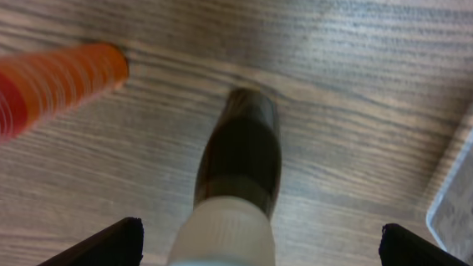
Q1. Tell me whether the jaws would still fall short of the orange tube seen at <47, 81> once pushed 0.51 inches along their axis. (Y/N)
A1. Y

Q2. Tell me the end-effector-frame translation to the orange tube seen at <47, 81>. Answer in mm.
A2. 80 millimeters left, then 46 millimeters up, then 30 millimeters forward

